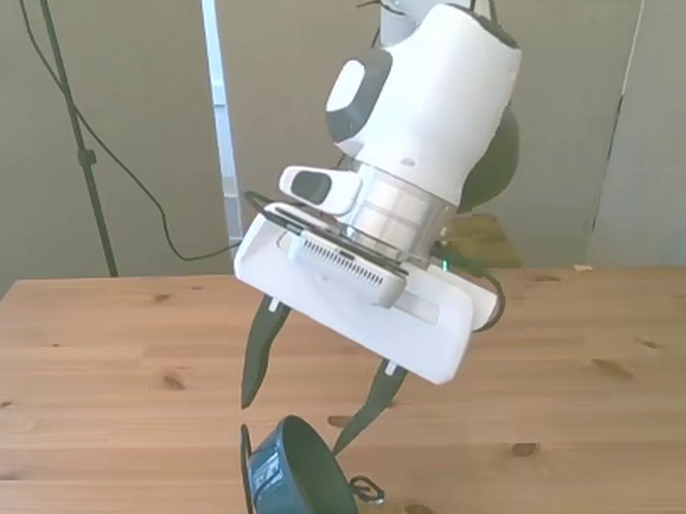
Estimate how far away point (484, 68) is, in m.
0.46
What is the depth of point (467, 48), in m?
0.46
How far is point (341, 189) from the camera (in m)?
0.49
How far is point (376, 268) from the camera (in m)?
0.51
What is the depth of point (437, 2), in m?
0.65
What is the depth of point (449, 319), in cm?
49.2
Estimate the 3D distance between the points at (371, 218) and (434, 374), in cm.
12.6
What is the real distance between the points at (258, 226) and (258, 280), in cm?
4.3
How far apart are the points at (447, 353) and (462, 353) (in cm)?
1.1
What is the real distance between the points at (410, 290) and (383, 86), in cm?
15.7
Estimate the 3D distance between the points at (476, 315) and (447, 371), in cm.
4.6
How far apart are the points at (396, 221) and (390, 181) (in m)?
0.03
